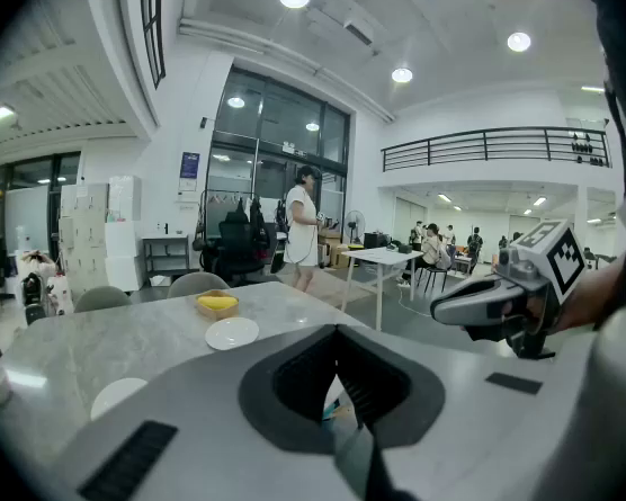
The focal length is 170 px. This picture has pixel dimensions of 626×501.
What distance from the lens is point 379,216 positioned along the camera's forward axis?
5.258 metres

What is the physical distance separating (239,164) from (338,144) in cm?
297.3

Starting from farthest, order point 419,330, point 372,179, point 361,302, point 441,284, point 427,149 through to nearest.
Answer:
point 372,179 > point 427,149 > point 441,284 > point 361,302 > point 419,330

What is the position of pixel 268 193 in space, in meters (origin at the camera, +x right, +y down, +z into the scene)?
(-1.000, -1.262, 3.620)

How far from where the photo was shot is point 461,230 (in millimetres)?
4540

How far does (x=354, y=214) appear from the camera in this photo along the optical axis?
4689 mm

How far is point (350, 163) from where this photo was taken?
449.9 centimetres

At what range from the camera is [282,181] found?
3.762 meters

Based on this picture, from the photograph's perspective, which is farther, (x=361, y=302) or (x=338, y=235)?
(x=338, y=235)

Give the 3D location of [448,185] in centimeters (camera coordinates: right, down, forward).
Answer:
(361.0, -175.5, 352.4)

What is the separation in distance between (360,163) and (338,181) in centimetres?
87.5

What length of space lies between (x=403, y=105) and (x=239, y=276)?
648.2 cm

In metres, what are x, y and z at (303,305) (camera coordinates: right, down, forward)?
(-0.041, 0.224, 0.677)

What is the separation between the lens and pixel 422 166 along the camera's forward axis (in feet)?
12.320

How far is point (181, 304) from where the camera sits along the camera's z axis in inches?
23.03

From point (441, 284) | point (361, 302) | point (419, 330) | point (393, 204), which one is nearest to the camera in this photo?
point (419, 330)

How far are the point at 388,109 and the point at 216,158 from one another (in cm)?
537.6

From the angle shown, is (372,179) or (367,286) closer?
(367,286)

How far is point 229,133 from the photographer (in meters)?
2.882

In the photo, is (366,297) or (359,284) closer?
(359,284)

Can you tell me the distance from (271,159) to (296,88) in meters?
2.217

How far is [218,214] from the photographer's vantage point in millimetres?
3008

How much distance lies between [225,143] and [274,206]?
5.495 ft
